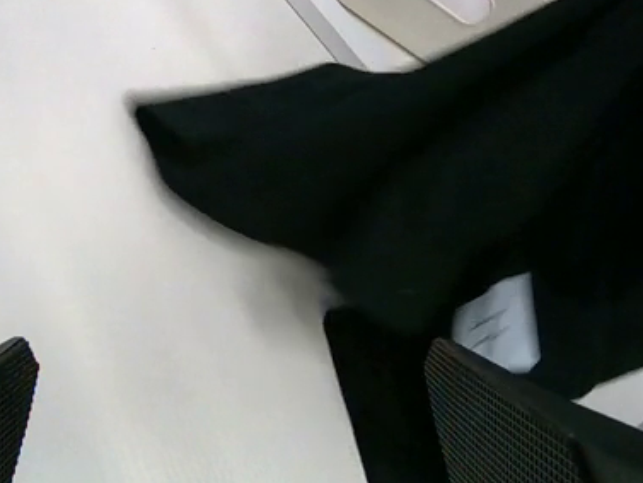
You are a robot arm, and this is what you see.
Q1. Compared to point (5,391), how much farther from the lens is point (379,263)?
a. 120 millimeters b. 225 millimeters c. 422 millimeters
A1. b

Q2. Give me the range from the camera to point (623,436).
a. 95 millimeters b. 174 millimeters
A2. a

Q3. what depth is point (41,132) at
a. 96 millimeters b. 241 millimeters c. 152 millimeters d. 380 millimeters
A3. d

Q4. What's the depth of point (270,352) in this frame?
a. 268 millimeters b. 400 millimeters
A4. b

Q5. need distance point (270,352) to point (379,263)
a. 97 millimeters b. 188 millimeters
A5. a

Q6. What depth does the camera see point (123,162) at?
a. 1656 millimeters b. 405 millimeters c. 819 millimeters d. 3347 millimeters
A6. b

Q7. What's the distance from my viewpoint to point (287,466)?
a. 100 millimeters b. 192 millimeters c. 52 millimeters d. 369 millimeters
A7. d

